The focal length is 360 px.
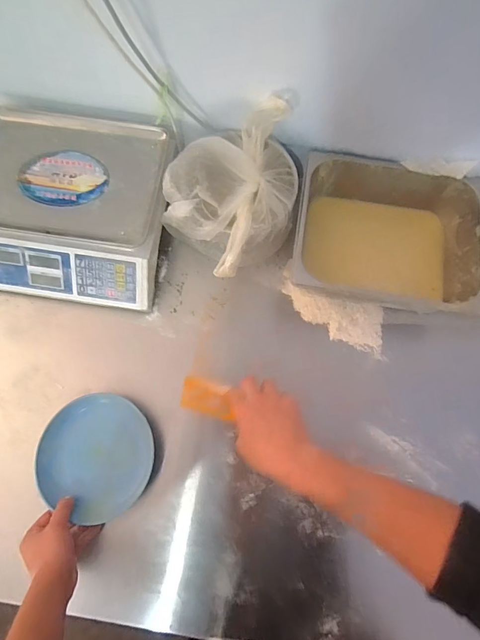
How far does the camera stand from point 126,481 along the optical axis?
57.8 centimetres

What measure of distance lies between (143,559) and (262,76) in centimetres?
89.2

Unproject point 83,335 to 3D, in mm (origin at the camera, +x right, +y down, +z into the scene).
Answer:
(-289, 29, 665)

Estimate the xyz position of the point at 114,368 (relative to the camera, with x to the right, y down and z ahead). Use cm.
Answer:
(-22.8, 8.8, 65.5)

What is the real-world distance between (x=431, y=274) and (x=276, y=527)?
53.7 centimetres

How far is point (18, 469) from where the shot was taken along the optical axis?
24.36 inches

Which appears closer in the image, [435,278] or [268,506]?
[268,506]

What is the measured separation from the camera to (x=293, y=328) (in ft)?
2.231

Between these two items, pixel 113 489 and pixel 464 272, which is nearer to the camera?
pixel 113 489

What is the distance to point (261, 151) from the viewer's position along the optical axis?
2.014ft

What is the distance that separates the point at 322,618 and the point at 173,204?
697 mm

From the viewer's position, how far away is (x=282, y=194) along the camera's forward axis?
59.4cm

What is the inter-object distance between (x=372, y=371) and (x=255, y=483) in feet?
0.941

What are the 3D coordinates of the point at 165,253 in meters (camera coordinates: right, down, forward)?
(-0.148, -0.132, 0.710)

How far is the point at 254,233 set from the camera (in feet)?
1.932

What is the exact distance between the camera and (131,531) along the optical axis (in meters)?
0.644

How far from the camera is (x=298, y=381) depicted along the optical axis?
66.3cm

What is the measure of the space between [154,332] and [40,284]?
21.9 centimetres

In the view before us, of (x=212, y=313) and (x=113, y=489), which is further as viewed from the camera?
(x=212, y=313)

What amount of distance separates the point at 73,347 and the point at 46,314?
0.086 m

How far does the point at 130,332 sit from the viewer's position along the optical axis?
2.191 ft
